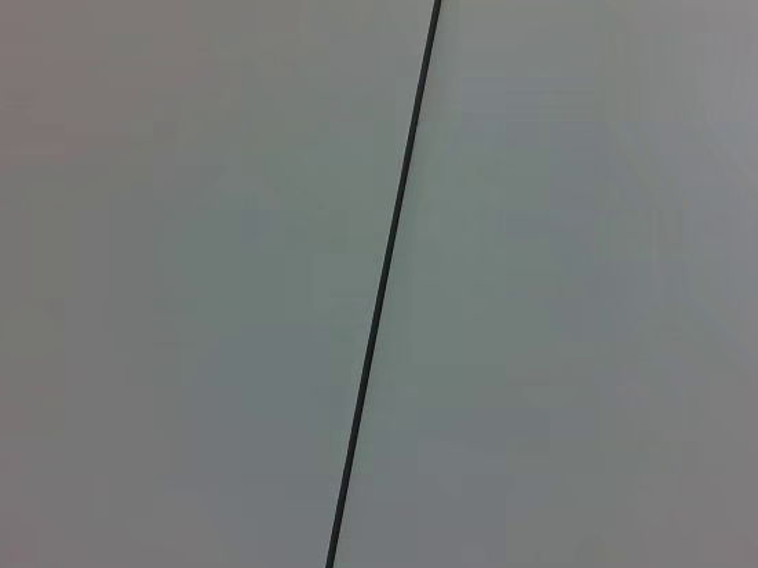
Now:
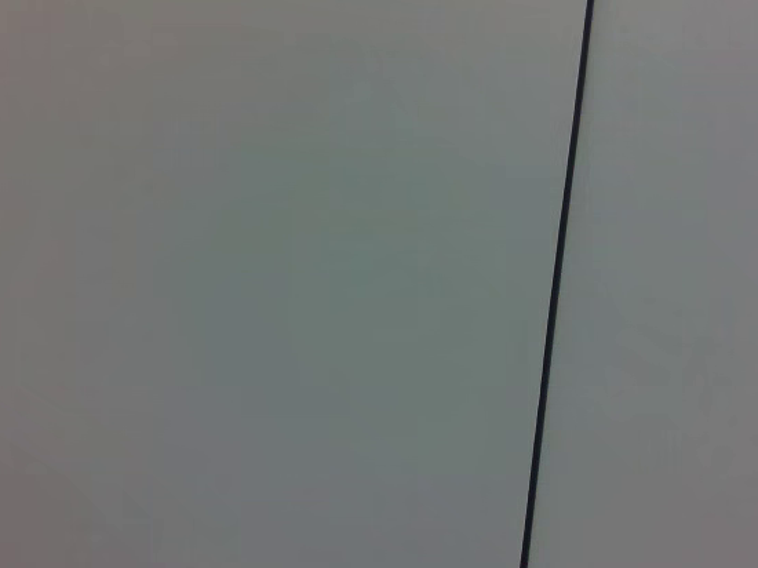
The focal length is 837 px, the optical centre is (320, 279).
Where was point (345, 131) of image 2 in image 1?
[178, 178]
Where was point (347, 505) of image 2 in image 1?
[141, 566]
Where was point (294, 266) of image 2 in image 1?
[111, 311]
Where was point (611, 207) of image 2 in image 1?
[428, 276]
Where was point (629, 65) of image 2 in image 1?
[454, 143]
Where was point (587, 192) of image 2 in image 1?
[407, 260]
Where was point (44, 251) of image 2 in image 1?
out of view
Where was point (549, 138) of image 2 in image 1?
[375, 205]
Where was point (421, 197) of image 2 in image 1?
[247, 251]
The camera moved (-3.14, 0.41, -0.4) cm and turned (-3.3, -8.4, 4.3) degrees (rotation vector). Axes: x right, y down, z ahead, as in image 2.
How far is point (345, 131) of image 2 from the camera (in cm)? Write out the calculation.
In image 1: (178, 178)
Lens distortion: small
Without the rotation = (178, 178) rotated by (3.3, 8.4, -4.3) degrees = (292, 137)
Parallax in x = 292 − 345 = -53 px
Pixels from centre = 292 − 320 = -28 px
Depth = (focal length × move right − pixels from centre × move ahead) / parallax = (837 × (-3.14) − (-28) × (-0.4)) / (-53) = (-2628.18 − 11.2) / (-53) = -2639.38 / (-53) = 49.8 cm
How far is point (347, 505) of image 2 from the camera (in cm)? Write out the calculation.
In image 1: (141, 566)
Lens distortion: small
Without the rotation = (141, 566) rotated by (3.3, 8.4, -4.3) degrees = (288, 516)
Parallax in x = 288 − 347 = -59 px
Pixels from centre = 288 − 320 = -32 px
Depth = (focal length × move right − pixels from centre × move ahead) / parallax = (837 × (-3.14) − (-32) × (-0.4)) / (-59) = (-2628.18 − 12.8) / (-59) = -2640.98 / (-59) = 44.8 cm
